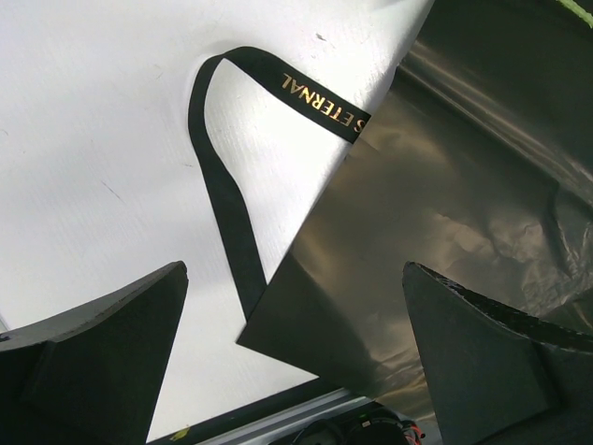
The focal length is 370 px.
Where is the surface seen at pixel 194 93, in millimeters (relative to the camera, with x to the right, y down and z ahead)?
(-71, -90, 254)

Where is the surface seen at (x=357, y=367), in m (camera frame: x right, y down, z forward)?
(0.057, 0.136, 0.341)

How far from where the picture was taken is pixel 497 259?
1.080 ft

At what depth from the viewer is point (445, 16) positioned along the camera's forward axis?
0.858 ft

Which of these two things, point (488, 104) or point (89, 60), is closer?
point (89, 60)

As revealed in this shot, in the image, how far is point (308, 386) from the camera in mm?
342

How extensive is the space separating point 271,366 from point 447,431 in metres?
0.243

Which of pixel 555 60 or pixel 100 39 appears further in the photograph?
pixel 555 60

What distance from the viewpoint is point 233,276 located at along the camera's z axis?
298mm

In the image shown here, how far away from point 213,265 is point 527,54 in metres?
0.291

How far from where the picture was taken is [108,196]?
0.872ft

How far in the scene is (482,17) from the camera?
10.47 inches

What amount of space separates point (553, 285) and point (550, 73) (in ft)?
0.636

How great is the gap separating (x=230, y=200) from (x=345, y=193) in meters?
0.090

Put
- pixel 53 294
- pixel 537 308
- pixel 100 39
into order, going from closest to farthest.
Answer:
1. pixel 100 39
2. pixel 53 294
3. pixel 537 308

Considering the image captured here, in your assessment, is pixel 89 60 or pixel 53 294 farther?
pixel 53 294

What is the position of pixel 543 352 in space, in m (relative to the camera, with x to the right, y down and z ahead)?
(0.044, 0.023, 0.063)

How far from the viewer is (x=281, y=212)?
28.9 centimetres

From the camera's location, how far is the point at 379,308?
0.326 m

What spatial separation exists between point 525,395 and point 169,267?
0.113m

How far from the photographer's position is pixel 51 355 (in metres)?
0.069

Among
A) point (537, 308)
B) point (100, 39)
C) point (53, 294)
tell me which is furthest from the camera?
point (537, 308)

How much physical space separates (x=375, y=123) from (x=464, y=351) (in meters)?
0.212
